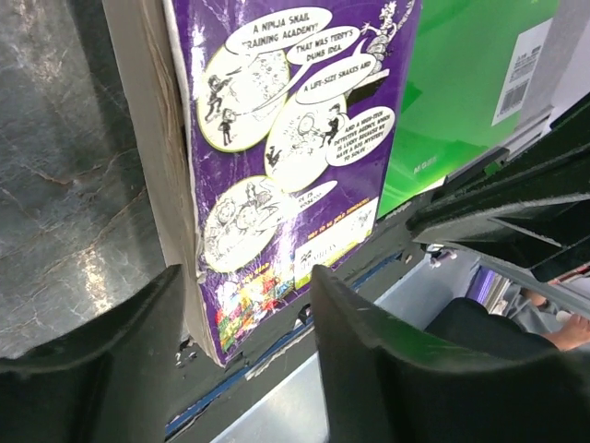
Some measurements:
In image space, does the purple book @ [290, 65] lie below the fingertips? No.
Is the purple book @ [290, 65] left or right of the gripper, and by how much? 1.5 cm right or so.
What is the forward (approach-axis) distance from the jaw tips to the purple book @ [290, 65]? 4.7 cm ahead.
